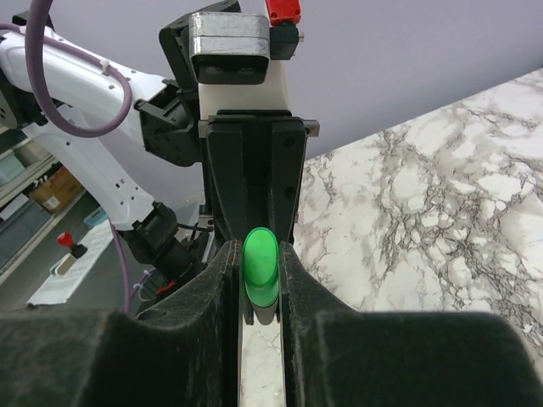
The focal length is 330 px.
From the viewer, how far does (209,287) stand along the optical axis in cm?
9.1

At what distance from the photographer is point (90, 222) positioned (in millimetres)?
2375

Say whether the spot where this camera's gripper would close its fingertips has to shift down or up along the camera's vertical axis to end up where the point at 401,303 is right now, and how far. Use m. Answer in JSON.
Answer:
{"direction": "down", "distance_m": 0.090}

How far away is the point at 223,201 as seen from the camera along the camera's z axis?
0.686ft

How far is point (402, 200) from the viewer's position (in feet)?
1.625

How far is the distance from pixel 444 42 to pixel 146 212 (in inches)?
24.44

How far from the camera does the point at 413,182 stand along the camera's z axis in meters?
0.513

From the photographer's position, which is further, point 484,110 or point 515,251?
point 484,110

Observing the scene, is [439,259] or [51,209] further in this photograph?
[51,209]

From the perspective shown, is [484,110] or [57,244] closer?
[484,110]

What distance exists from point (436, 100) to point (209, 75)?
0.629 meters

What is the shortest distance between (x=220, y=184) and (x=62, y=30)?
66.9 centimetres

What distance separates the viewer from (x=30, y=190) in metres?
2.128

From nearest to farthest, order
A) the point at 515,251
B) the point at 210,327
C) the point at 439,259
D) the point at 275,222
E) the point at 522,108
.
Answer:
1. the point at 210,327
2. the point at 275,222
3. the point at 515,251
4. the point at 439,259
5. the point at 522,108

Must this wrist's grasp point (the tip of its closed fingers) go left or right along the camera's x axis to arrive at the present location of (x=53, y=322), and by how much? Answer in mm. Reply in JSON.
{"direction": "left", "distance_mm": 17}

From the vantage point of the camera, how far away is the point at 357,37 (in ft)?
2.050

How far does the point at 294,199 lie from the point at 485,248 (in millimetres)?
278

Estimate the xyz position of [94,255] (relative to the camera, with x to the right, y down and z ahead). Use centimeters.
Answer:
(-48.0, 13.3, 88.3)

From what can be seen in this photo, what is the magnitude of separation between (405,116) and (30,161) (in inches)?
96.87

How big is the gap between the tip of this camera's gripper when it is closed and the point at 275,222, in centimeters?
6.6

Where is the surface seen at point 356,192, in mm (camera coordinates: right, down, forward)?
(140, -23, 563)

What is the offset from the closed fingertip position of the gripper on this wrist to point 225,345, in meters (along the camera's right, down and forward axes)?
(-0.006, 0.015, -0.068)

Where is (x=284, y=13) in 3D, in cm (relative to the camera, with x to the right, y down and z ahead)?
(0.6, -10.7, 18.4)

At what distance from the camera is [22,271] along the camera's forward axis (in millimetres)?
1920

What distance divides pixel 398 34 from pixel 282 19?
0.535 m

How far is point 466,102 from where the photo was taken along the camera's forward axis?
0.611m

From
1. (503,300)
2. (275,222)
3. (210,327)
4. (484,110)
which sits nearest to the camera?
(210,327)
